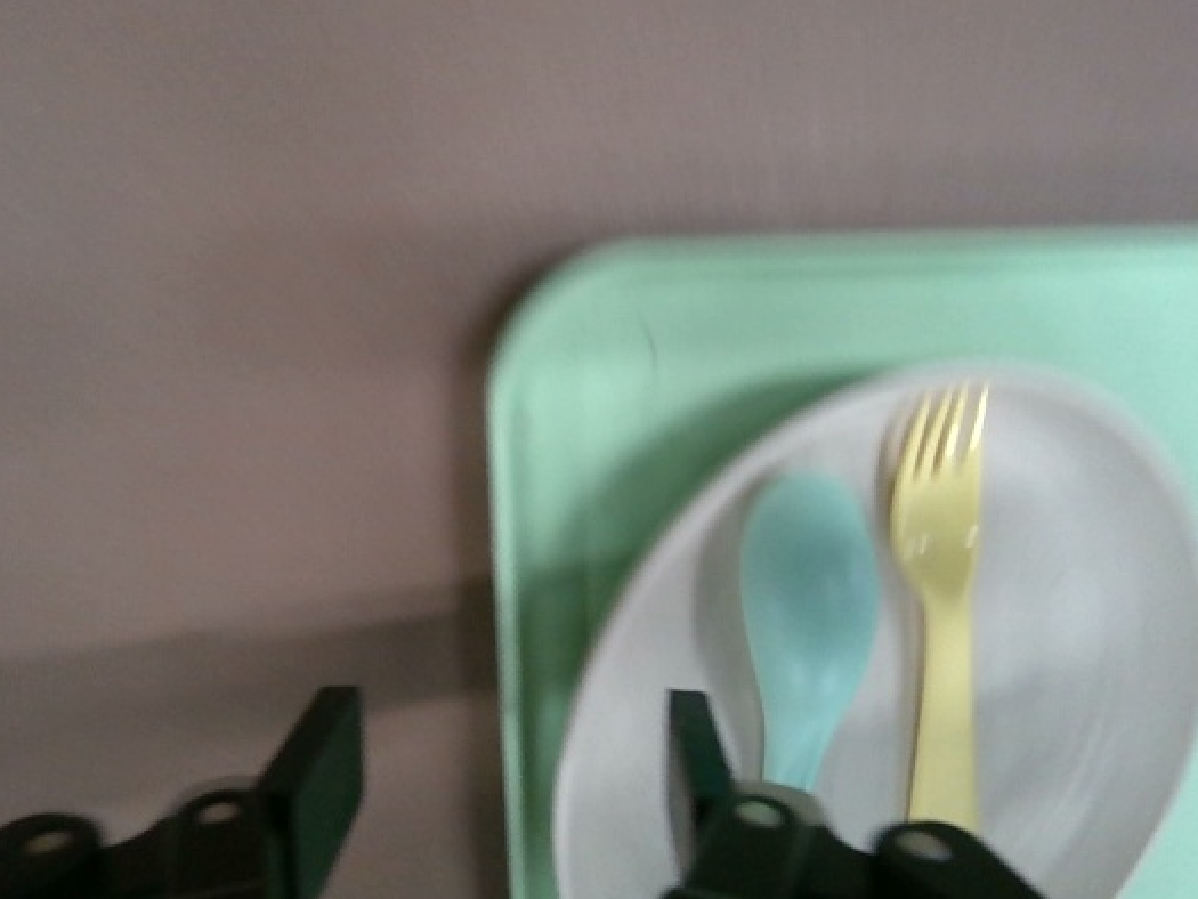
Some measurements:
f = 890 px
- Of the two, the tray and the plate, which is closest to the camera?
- the tray
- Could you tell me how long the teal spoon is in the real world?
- 7.0 cm
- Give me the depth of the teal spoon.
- 21.3 cm
